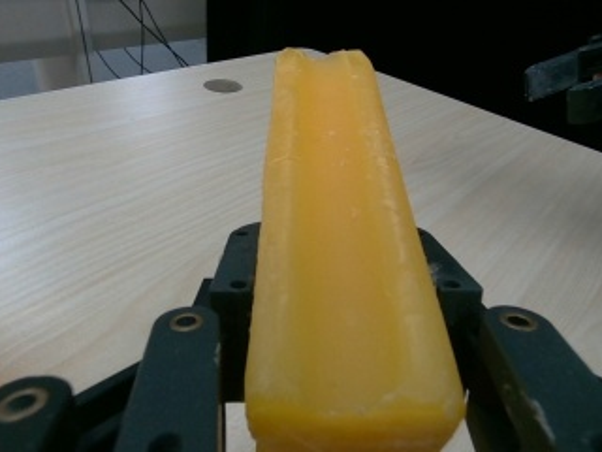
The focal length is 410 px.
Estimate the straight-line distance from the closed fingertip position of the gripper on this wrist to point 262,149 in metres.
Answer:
0.293

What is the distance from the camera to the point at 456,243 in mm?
308

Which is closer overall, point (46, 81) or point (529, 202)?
point (529, 202)

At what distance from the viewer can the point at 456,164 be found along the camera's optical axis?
1.376 feet

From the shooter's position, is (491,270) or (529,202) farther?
(529,202)

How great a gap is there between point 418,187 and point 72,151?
0.305 meters

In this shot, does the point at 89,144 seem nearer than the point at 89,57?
Yes

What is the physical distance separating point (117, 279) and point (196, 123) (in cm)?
22.9

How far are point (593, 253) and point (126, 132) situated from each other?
0.416 meters

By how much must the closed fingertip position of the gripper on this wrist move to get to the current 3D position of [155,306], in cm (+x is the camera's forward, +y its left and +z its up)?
(11.1, 8.9, -3.8)

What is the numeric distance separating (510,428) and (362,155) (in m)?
0.060

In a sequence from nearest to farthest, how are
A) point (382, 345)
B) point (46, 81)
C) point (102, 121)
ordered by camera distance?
1. point (382, 345)
2. point (102, 121)
3. point (46, 81)

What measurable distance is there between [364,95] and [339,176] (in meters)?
0.040

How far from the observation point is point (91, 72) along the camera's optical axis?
1.658 m

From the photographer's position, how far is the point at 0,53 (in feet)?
4.646

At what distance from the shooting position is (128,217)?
11.11 inches

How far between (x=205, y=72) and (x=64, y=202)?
334mm

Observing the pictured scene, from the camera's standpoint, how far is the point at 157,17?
1.660 metres

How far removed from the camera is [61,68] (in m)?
1.712

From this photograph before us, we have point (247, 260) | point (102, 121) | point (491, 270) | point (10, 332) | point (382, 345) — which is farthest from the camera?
point (102, 121)

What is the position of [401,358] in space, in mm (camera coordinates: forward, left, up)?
(61, -15, -20)

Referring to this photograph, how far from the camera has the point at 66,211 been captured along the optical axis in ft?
0.911

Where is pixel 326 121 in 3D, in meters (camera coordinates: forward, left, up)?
(0.104, -0.006, 0.027)

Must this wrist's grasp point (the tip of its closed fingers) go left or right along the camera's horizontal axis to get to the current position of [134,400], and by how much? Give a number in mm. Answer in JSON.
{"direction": "left", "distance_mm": 31}

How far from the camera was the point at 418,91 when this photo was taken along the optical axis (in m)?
0.611

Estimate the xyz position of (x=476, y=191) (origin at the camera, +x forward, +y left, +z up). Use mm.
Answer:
(381, -163, 32)

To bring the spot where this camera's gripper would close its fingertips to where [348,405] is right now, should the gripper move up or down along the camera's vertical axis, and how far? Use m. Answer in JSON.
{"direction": "down", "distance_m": 0.018}
